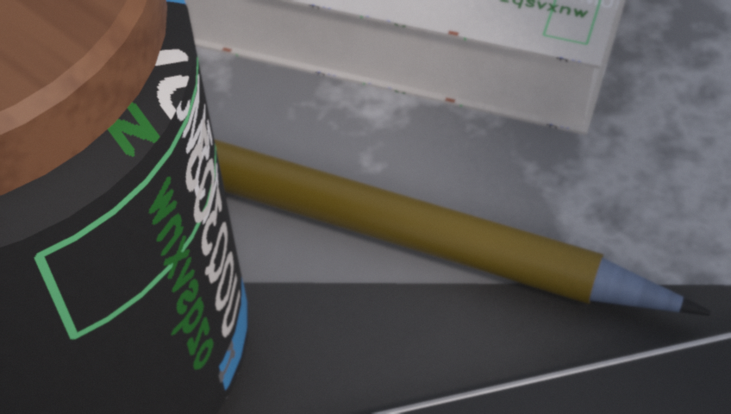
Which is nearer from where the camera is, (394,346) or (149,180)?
(149,180)

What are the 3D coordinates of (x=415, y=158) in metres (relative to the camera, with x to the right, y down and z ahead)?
(0.013, -0.013, 0.292)

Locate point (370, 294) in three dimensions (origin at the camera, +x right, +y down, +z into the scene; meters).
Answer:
(0.001, 0.021, 0.267)

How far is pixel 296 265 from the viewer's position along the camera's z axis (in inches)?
10.75

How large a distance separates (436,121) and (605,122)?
0.04m

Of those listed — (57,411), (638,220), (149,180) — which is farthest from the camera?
(638,220)

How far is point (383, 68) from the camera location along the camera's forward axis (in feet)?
1.00

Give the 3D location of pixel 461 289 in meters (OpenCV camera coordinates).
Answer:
(0.023, 0.019, 0.267)

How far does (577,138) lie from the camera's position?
0.968 ft

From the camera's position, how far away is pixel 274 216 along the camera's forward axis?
0.28 metres

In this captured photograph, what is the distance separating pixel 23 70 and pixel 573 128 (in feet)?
0.56

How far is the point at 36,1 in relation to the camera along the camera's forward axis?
0.17m

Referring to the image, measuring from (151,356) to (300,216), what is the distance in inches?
3.25

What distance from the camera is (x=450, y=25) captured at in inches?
11.23

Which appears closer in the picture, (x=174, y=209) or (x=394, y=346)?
(x=174, y=209)

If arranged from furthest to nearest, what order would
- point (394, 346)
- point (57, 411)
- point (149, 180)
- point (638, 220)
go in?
point (638, 220), point (394, 346), point (57, 411), point (149, 180)

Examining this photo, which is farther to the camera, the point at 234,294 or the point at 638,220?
the point at 638,220

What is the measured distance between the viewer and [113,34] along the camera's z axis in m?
0.16

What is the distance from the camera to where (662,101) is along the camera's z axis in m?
0.30

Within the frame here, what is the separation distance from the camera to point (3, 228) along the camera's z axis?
6.48 inches

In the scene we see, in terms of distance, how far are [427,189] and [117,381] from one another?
107 millimetres

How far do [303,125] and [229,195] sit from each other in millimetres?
29
